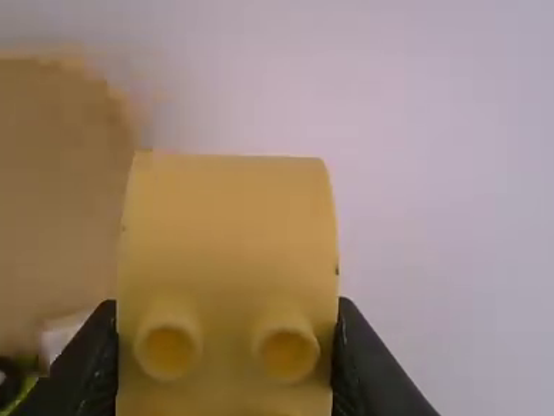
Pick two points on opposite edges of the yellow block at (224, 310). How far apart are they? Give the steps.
Real size ≈ 3.3 cm
Endpoints: (118, 310), (335, 312)
Size in pixels = √((335 - 118)² + (312 - 310)²) = 217 px
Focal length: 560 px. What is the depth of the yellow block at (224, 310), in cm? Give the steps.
Distance from the camera = focal length · real size / size in pixels = 560 · 3.3 / 217 = 8.5 cm
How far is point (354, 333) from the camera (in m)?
0.078
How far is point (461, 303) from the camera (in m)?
0.194
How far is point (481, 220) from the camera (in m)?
0.190
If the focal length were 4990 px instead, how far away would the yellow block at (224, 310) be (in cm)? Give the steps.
Distance from the camera = focal length · real size / size in pixels = 4990 · 3.3 / 217 = 75.9 cm
